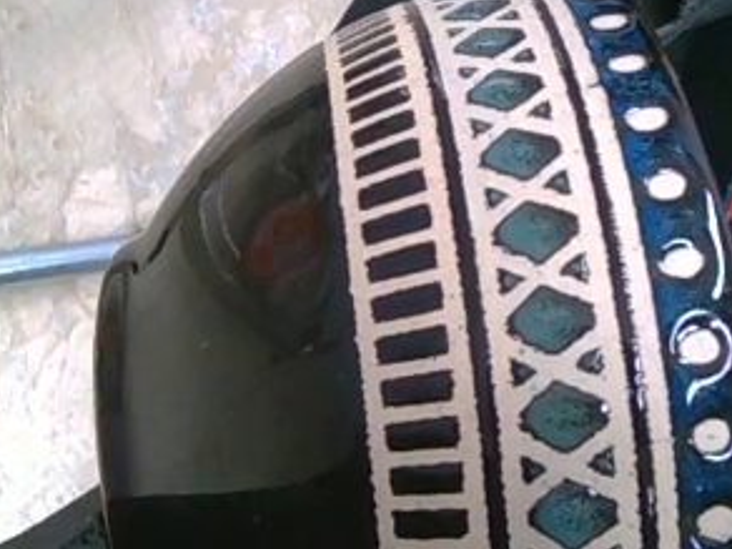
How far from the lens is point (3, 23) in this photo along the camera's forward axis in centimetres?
31.5

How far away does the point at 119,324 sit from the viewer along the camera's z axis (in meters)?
0.119

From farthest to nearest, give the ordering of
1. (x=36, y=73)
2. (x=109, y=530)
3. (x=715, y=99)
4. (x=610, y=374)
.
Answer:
(x=36, y=73) > (x=715, y=99) > (x=109, y=530) > (x=610, y=374)

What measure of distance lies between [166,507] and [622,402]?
0.154 feet

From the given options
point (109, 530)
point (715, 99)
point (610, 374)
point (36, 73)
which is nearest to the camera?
point (610, 374)

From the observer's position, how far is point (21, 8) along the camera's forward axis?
32.0cm

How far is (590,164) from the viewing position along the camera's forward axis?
0.094 meters

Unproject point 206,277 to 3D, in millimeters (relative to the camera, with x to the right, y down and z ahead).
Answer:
(-15, 0, 109)

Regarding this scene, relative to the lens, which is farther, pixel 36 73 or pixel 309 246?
pixel 36 73

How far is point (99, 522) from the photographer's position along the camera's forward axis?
0.384 feet

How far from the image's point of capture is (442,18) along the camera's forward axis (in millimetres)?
108

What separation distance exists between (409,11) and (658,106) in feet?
0.097

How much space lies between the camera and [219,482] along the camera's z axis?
104 mm

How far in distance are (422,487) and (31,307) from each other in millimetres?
235

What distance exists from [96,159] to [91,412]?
0.242 feet

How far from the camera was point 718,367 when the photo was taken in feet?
0.293

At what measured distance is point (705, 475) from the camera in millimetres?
89

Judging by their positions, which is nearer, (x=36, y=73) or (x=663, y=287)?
(x=663, y=287)

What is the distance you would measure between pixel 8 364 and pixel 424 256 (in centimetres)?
22.9

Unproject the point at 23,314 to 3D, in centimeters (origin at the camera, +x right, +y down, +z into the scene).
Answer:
(-9.1, 1.1, 30.4)

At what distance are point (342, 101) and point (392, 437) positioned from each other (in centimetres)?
3.4

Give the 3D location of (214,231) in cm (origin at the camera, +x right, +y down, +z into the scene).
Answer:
(-1.5, -0.4, 11.1)

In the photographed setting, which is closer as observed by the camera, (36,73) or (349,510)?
(349,510)
